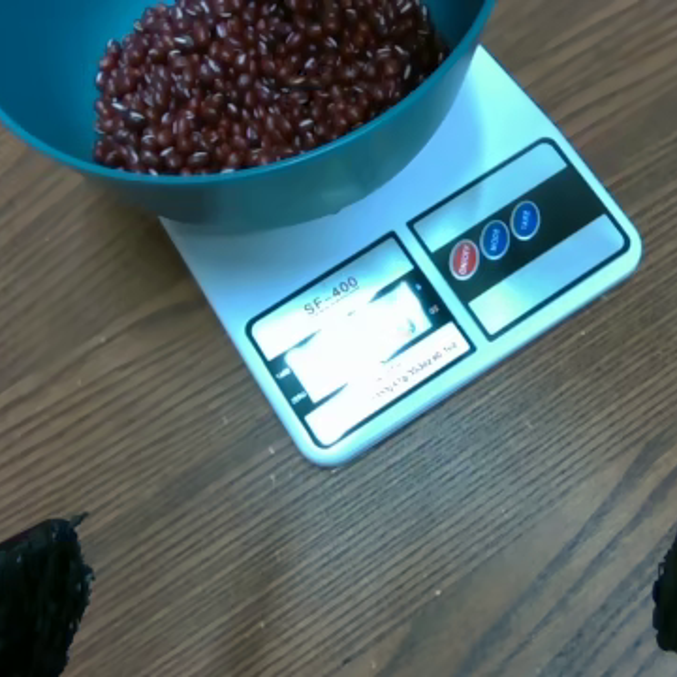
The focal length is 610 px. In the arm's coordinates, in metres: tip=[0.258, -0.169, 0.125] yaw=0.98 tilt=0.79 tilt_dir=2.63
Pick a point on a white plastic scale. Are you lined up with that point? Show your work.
White plastic scale: pixel (521, 130)
Where the gripper would land if lowered vertically: (410, 555)
Offset right in the picture: about 0.046 m
Offset up in the picture: about 0.160 m
Picture right, in the arm's axes = (cos(yaw), sin(yaw)) = (cos(0.98), sin(0.98)) = (0.557, 0.830)
Picture up, in the arm's axes = (-sin(yaw), cos(yaw)) = (-0.830, 0.557)
Move = offset right * picture right + offset up * picture up = 0.046 * (0.557, 0.830) + 0.160 * (-0.830, 0.557) = (-0.107, 0.127) m
Goal = tip + move = (0.258, -0.169) + (-0.107, 0.127) = (0.151, -0.042) m
Length of the move = sqrt((-0.107)^2 + 0.127^2) = 0.166 m
Lined up (within 0.02 m)? 0.166 >= 0.02, so no
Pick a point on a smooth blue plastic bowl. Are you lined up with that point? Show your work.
Smooth blue plastic bowl: pixel (343, 168)
Where the gripper would land if lowered vertically: (410, 555)
Offset right in the picture: about -0.013 m
Offset up in the picture: about 0.097 m
Picture right, in the arm's axes = (cos(yaw), sin(yaw)) = (cos(0.98), sin(0.98)) = (0.557, 0.830)
Picture up, in the arm's axes = (-sin(yaw), cos(yaw)) = (-0.830, 0.557)
Move = offset right * picture right + offset up * picture up = -0.013 * (0.557, 0.830) + 0.097 * (-0.830, 0.557) = (-0.088, 0.043) m
Goal = tip + move = (0.258, -0.169) + (-0.088, 0.043) = (0.170, -0.126) m
Length of the move = sqrt((-0.088)^2 + 0.043^2) = 0.098 m
Lined up (within 0.02 m)? 0.098 >= 0.02, so no
